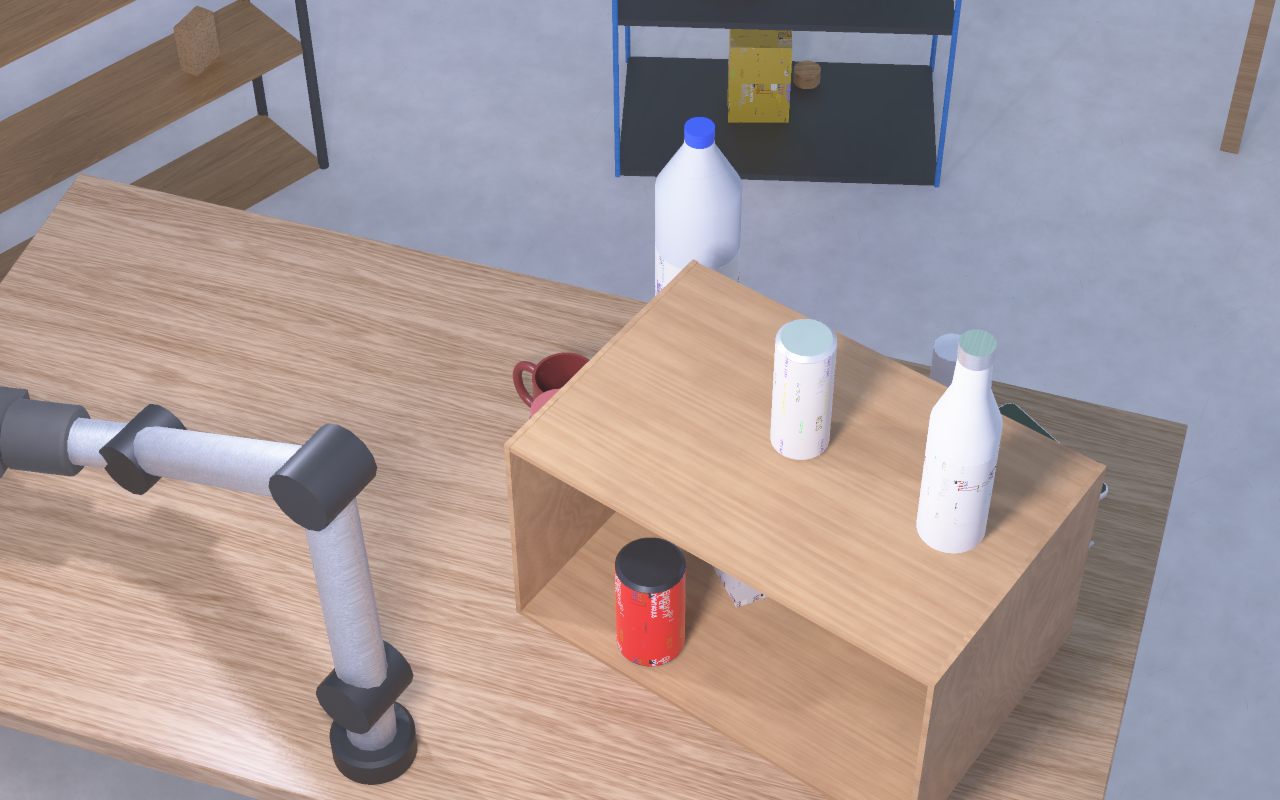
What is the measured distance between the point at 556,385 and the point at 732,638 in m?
0.344

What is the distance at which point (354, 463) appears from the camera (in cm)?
187.6

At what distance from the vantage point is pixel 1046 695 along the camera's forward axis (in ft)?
7.252

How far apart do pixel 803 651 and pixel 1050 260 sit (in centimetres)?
157.8

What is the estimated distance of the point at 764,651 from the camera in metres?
2.240

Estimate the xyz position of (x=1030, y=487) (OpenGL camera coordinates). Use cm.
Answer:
(34.5, -7.7, -205.9)

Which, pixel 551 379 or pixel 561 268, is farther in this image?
pixel 561 268

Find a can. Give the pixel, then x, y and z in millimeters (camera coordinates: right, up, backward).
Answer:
[650,601], at (10, -186, -2149)

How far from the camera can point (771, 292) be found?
3.623m

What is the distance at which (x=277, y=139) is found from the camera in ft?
12.664

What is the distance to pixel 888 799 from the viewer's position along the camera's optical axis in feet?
6.978

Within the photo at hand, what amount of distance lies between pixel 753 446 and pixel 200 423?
66.7 cm

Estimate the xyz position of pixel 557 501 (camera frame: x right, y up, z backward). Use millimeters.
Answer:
(-79, -97, -2231)

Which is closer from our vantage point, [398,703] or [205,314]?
[398,703]

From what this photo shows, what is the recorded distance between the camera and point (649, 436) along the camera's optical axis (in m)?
2.102

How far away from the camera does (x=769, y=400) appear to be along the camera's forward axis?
2.131 meters

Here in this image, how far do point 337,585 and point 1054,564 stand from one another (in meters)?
0.635

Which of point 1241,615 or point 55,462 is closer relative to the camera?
point 55,462
